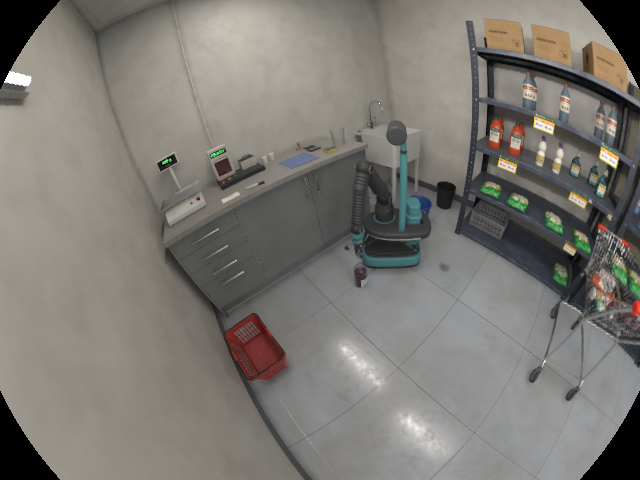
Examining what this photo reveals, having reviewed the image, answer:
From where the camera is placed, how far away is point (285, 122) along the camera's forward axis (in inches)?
69.29

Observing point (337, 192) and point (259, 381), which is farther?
point (337, 192)

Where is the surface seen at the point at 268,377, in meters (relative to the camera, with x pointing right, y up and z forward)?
(-0.338, -0.901, 1.168)

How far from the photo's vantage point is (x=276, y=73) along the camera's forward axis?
4.789 ft

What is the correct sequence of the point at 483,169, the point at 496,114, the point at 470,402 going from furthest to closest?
the point at 483,169, the point at 496,114, the point at 470,402

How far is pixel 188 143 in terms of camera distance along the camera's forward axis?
4.464 ft

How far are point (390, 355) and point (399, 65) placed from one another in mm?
2986

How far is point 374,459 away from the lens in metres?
0.704

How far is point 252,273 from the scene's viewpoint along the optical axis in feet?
5.303

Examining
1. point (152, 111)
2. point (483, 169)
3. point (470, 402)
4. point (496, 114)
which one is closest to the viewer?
point (470, 402)

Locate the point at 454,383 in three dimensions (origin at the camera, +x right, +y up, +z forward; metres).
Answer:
(0.841, -0.898, 0.931)

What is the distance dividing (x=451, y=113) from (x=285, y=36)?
187.5cm

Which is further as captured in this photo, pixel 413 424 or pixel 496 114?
pixel 496 114

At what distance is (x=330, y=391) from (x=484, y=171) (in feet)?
8.233

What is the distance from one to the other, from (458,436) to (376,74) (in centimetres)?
343.6

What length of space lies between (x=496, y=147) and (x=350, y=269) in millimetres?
1681

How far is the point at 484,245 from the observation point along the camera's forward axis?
164.1 centimetres

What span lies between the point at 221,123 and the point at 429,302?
7.159ft

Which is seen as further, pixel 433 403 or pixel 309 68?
pixel 309 68

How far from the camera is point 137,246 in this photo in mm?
809

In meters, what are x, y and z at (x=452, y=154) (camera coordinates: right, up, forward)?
(1.562, 1.008, 2.036)

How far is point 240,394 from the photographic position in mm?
954

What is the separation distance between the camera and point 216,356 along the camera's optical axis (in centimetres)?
104.9
